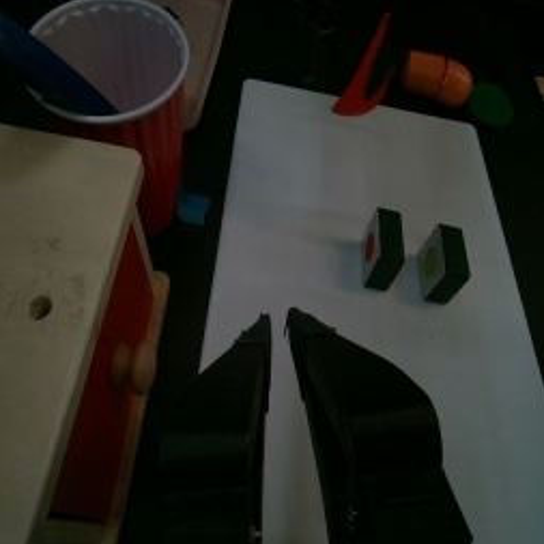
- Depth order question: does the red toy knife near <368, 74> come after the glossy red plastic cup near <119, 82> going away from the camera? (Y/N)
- Y
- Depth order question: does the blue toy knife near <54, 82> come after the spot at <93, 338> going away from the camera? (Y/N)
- Y
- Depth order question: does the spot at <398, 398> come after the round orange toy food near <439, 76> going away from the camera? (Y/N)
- N
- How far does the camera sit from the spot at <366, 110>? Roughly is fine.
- 36 centimetres
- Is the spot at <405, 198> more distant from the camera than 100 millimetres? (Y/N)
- Y
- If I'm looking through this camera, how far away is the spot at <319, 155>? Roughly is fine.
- 32 centimetres
